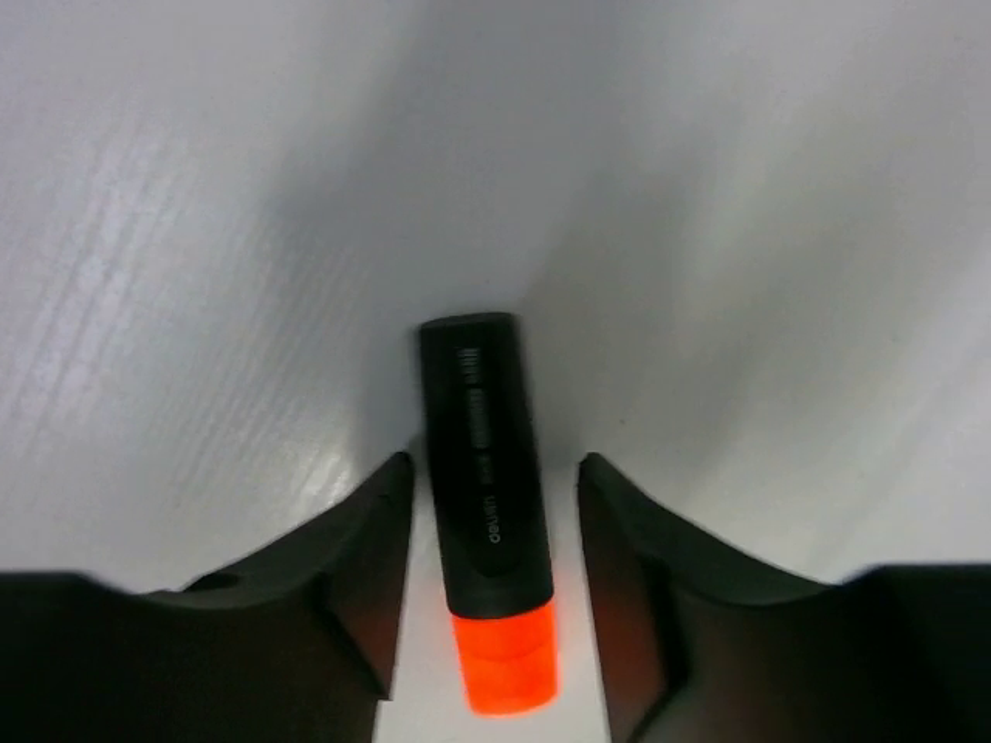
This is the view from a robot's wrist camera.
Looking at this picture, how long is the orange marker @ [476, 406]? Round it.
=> 9 cm
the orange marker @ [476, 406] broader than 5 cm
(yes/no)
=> no
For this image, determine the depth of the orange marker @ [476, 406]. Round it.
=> 13 cm
